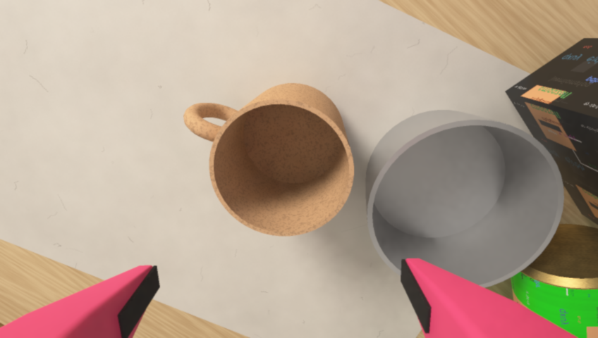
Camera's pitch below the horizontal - 70 deg
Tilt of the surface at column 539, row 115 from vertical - 0 deg
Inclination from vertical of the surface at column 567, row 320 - 56 deg
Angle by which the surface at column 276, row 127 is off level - 0 deg
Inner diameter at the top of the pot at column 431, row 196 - 11.0 centimetres
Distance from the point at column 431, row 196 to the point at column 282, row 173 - 11.6 centimetres
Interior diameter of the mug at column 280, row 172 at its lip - 7.4 centimetres
